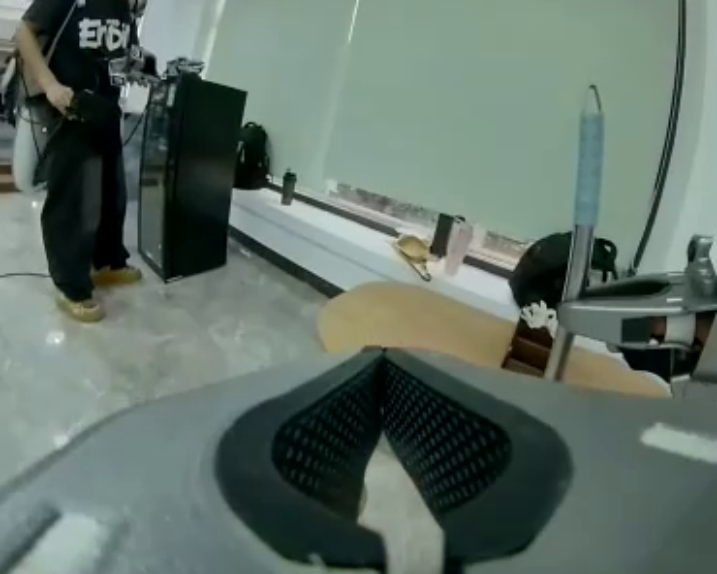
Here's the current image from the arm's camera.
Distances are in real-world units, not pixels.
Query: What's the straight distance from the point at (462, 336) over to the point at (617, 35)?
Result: 1360 mm
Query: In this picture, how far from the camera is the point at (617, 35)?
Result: 645 mm
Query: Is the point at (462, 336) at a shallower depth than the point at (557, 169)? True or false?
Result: true
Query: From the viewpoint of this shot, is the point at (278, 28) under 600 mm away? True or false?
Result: false
